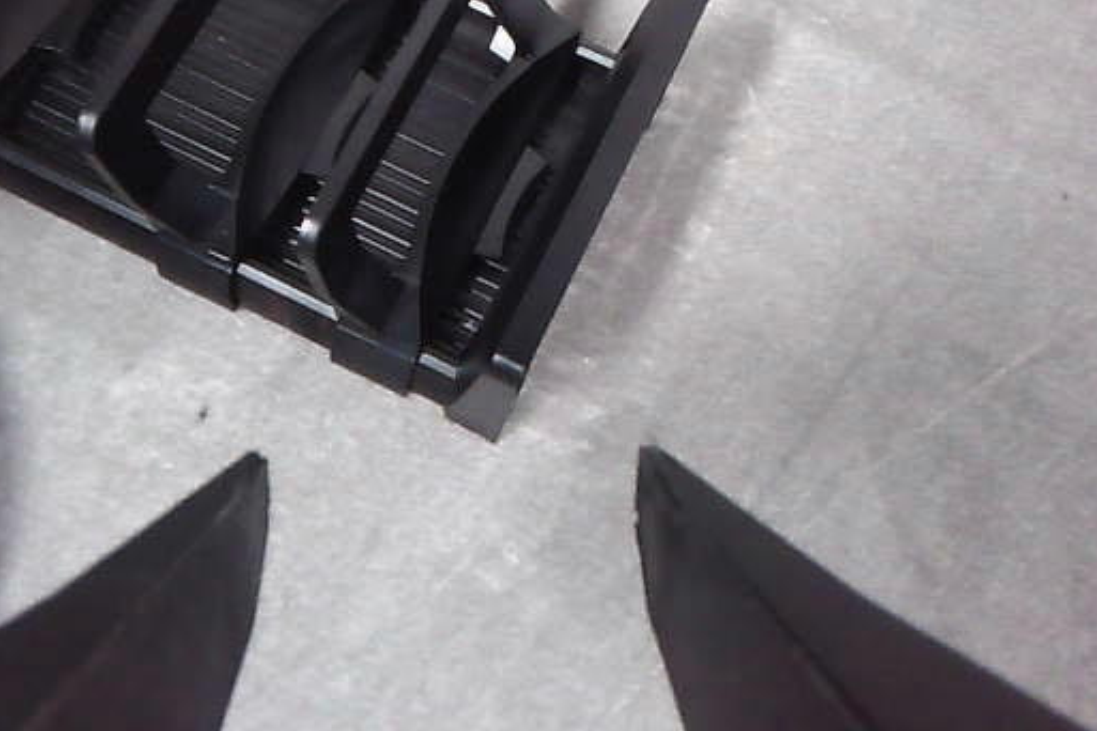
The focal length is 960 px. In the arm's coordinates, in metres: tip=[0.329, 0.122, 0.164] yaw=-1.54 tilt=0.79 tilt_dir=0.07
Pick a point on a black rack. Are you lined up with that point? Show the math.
Black rack: pixel (285, 103)
Spot straight below the gripper: (465, 583)
Gap right in the picture ≈ -0.048 m
Gap up in the picture ≈ 0.117 m
Picture right, in the arm's axes = (cos(yaw), sin(yaw)) = (cos(-1.54), sin(-1.54)) = (0.031, -1.000)
Picture up, in the arm's axes = (-sin(yaw), cos(yaw)) = (1.000, 0.031)
Move = gap right × picture right + gap up × picture up = -0.048 × (0.031, -1.000) + 0.117 × (1.000, 0.031) = (0.116, 0.052) m
Target = tip + move = (0.329, 0.122) + (0.116, 0.052) = (0.445, 0.174) m
Length of the move = √(0.116² + 0.052²) = 0.127 m
Lined up (within 0.02 m)? 0.127 ≥ 0.02, so no
